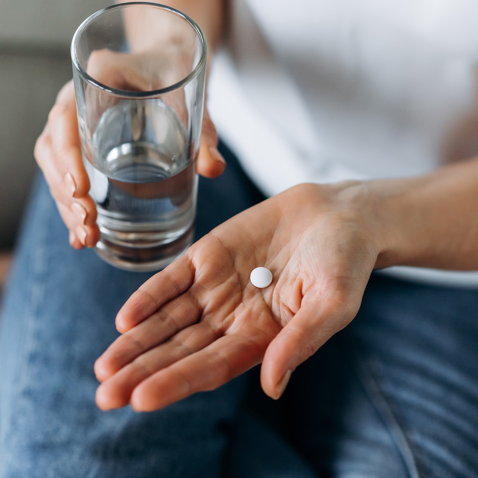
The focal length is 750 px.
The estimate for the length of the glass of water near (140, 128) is 14.0 cm.
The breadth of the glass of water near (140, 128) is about 6.2 cm.
